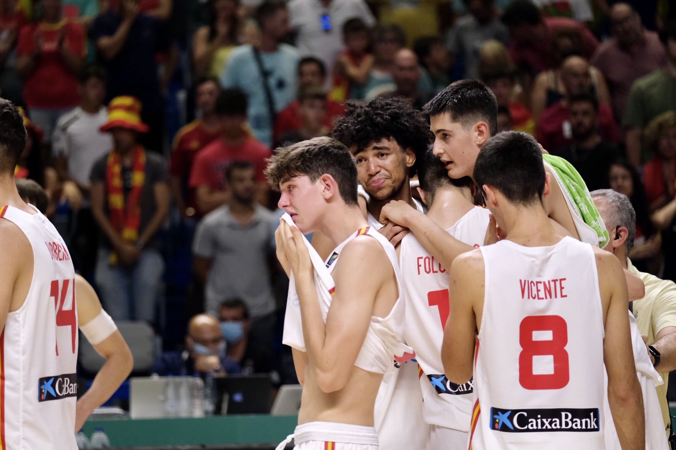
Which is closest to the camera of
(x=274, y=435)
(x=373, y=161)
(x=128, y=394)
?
(x=373, y=161)

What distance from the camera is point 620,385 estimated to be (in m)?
6.92

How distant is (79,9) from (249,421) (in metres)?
11.2

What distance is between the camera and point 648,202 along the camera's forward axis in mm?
15992

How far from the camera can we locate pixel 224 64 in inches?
811

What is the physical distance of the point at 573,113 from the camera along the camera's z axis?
1711 cm

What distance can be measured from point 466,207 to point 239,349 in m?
8.09

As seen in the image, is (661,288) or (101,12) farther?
(101,12)

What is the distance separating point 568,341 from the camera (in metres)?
6.67

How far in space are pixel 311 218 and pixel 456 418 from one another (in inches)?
52.3

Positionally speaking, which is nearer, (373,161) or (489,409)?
(489,409)

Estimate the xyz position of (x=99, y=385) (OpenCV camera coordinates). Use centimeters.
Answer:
(-122, 82, 916)

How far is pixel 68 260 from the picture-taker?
25.5ft

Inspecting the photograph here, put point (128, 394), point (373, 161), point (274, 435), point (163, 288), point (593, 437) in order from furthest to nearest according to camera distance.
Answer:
point (163, 288) → point (128, 394) → point (274, 435) → point (373, 161) → point (593, 437)

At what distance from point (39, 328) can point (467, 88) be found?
2.35 m

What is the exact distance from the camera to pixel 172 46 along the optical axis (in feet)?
72.0

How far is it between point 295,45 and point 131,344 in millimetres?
6500

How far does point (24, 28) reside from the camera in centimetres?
2064

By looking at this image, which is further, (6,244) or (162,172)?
(162,172)

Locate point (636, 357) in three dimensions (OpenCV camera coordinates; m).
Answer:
(1.36, 0.60, 8.14)

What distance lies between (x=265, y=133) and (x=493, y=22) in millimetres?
3374

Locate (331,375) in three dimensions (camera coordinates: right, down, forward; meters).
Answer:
(-0.02, 0.57, 6.71)

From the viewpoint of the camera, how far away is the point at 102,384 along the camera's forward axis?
918 cm
